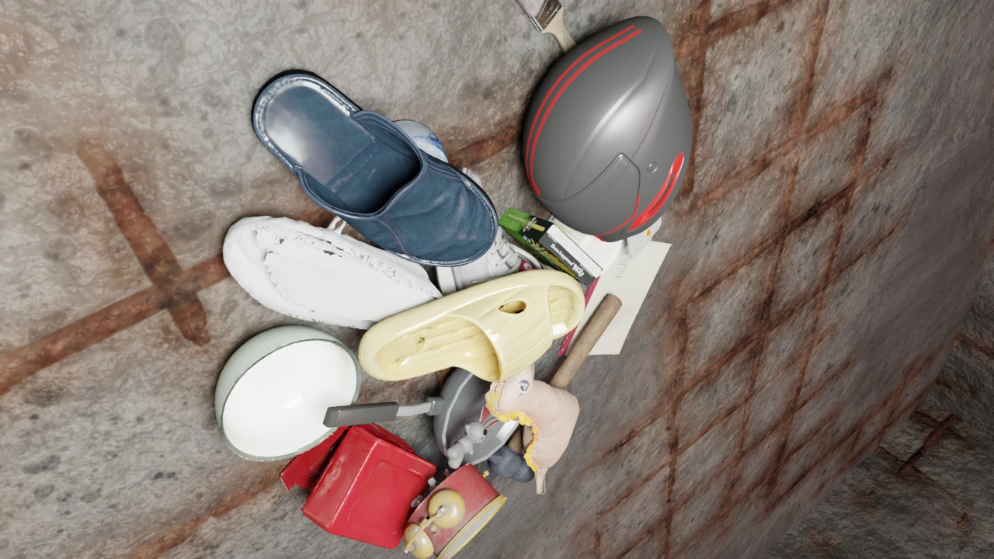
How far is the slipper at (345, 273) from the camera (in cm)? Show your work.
Edge pixels: (221, 255), (441, 296)
True size across the view: about 22.8 cm
Size in the image = sqrt((441 - 221)^2 + (296 - 255)^2) = 224 px
Focal length: about 710 px
Distance from the camera = focal length * true size / size in the image = 710 * 22.8 / 224 = 72.3 cm
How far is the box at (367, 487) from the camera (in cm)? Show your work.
Edge pixels: (281, 472), (403, 534)
True size across the view: about 17.2 cm
Size in the image = sqrt((403 - 281)^2 + (534 - 472)^2) = 137 px
Distance from the camera = focal length * true size / size in the image = 710 * 17.2 / 137 = 89.1 cm
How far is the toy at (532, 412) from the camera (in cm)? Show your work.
Edge pixels: (487, 392), (544, 492)
True size across the view: about 15.6 cm
Size in the image = sqrt((544 - 487)^2 + (492 - 392)^2) = 115 px
Distance from the camera = focal length * true size / size in the image = 710 * 15.6 / 115 = 96.3 cm
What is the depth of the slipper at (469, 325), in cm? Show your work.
Edge pixels: (362, 368), (584, 295)
True size across the view: about 25.0 cm
Size in the image = sqrt((584 - 362)^2 + (368 - 295)^2) = 234 px
Distance from the camera = focal length * true size / size in the image = 710 * 25.0 / 234 = 75.9 cm
